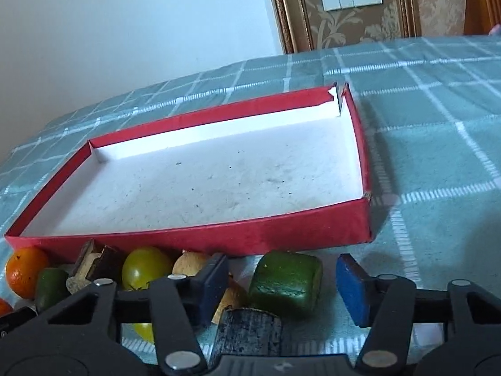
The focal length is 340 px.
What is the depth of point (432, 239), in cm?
18.8
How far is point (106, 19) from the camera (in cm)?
76.3
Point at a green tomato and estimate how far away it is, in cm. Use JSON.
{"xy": [146, 263], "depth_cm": 18.2}
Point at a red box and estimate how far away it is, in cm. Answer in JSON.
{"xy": [256, 176], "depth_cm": 28.4}
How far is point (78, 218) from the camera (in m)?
0.288
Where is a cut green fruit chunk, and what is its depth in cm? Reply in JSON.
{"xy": [286, 279], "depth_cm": 15.6}
